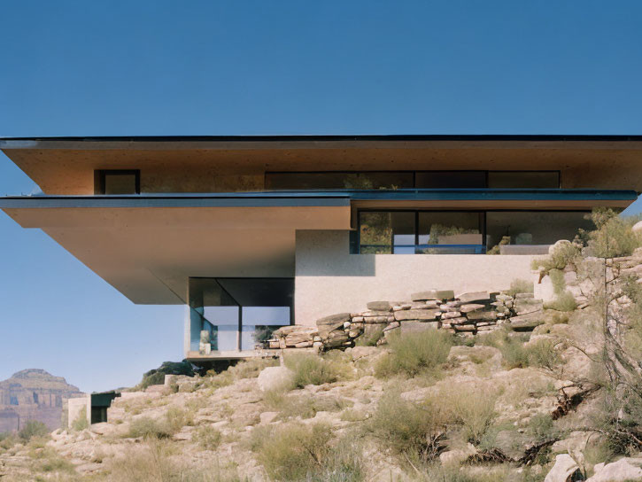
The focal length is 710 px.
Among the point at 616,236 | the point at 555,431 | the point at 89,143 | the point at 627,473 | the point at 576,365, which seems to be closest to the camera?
the point at 627,473

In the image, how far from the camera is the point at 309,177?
21.7 m

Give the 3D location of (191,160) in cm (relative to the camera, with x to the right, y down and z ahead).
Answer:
(-390, -242, 2143)

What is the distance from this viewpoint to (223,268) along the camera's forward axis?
23589 mm

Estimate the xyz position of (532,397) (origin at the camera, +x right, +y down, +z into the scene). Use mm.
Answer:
(3461, 2556, 11521)

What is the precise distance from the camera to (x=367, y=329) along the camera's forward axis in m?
17.9

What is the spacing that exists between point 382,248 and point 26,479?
11.0 m

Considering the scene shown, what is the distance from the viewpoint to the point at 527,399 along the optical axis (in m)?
11.5

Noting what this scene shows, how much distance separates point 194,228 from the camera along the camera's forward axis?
19.3 m

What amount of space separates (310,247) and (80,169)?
7.72 m

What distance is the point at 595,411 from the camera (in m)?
9.80

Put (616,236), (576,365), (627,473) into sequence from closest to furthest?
(627,473), (576,365), (616,236)

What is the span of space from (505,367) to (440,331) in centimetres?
263

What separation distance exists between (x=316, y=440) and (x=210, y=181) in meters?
12.8

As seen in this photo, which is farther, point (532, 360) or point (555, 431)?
point (532, 360)

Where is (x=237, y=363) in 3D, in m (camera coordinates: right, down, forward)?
(-2.32, 3.42, 19.79)

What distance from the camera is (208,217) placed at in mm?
18772

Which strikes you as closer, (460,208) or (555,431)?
(555,431)

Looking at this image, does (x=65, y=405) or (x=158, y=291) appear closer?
(x=65, y=405)

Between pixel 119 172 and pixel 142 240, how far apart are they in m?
2.84

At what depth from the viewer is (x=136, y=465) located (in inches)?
454

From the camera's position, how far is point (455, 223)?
20.9 meters

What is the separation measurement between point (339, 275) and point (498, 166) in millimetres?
6181
